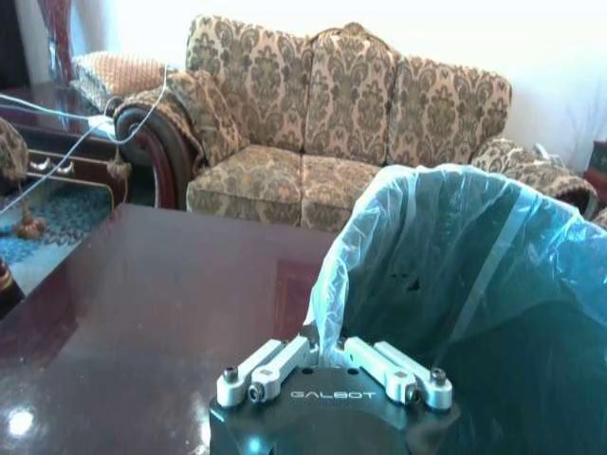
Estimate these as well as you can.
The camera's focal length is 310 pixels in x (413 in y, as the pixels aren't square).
What's the camera's distance to the table seen at column 142, row 284? Measure in centimeters. Answer in a sentence.
Answer: The table seen at column 142, row 284 is at a depth of 75 centimetres.
Please tell me the depth of the point at column 505, row 58 as seen from the camera. Measure in centimeters. Answer in a sentence.
Answer: Seen from the camera, the point at column 505, row 58 lies at a depth of 214 centimetres.
Work out how far the point at column 519, row 86 is from the camera's viewpoint. Measure in centimeters. Answer in a sentence.
Answer: Relative to the camera, the point at column 519, row 86 sits at a depth of 219 centimetres.
How far into the scene is the trash bin seen at column 465, row 274, counting from the camera? Measure in centimeters. Answer in a sentence.
Answer: The picture puts the trash bin seen at column 465, row 274 at a depth of 25 centimetres.
